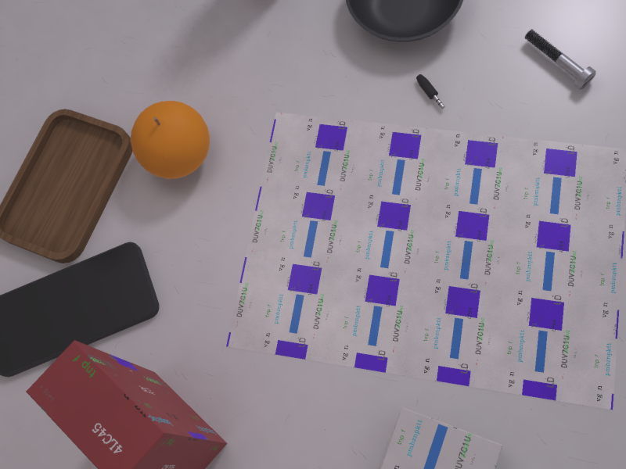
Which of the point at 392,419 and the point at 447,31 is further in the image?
the point at 447,31

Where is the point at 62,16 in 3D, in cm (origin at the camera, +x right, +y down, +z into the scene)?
(-24.1, -21.0, 72.3)

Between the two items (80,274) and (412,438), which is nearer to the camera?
(412,438)

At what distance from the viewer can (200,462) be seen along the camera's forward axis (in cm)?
55.0

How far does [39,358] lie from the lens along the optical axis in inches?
24.10

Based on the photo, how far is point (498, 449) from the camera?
52.8 centimetres

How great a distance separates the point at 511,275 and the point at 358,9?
0.270m

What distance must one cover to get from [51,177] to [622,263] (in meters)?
0.486

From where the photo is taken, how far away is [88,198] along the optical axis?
2.155 feet

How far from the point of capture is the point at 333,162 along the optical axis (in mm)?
640

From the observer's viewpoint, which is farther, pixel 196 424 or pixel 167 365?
pixel 167 365

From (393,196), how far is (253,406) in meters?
0.205

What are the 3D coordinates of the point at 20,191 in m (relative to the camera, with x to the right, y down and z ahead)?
(-0.260, -0.039, 0.667)

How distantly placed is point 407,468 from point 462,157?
25.6 cm

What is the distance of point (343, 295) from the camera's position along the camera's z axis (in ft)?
1.979

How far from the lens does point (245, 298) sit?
2.012 ft

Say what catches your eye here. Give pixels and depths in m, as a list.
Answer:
- plug [429,89]: 0.640 m
- bolt [562,60]: 0.627 m
- box [123,413]: 0.443 m
- tray [64,185]: 0.664 m

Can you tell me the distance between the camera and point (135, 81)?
2.265 feet
